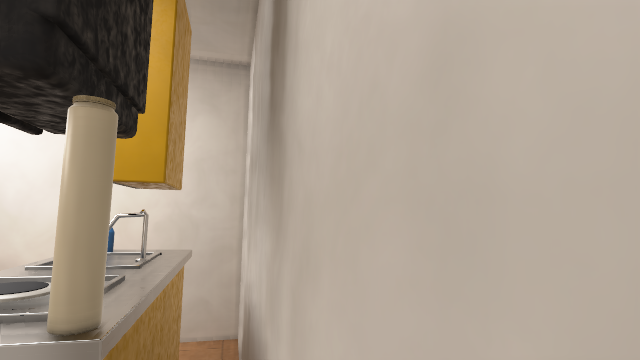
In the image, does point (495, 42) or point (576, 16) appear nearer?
point (576, 16)

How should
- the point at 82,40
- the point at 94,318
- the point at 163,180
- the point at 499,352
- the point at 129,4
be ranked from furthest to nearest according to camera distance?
1. the point at 163,180
2. the point at 129,4
3. the point at 82,40
4. the point at 94,318
5. the point at 499,352

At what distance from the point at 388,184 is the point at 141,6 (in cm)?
151.8

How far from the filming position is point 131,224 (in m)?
3.053

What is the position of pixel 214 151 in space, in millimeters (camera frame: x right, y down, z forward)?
(-996, -269, 3280)

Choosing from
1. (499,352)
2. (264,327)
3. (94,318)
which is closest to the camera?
(499,352)

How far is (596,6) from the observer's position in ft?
0.380

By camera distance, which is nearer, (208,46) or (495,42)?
(495,42)

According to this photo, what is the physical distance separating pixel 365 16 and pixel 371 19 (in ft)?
0.062

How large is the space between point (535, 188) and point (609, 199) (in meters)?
0.028

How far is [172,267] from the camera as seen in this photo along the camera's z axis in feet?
5.311

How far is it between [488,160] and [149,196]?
3.358m

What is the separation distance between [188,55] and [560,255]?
8.558 feet

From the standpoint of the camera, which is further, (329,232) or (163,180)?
(163,180)

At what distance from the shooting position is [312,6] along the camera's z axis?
0.580 metres

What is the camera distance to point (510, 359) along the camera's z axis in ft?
0.471

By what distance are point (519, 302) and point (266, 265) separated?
100.3 centimetres

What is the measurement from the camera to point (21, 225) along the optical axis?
2.852 meters

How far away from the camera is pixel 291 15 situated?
2.678 ft

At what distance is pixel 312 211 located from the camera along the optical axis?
0.507 metres

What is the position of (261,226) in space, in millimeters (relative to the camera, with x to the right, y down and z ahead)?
(-224, 178, 1332)

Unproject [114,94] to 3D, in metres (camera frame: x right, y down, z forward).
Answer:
(-0.701, -0.291, 1.184)

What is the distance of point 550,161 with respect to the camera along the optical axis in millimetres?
130
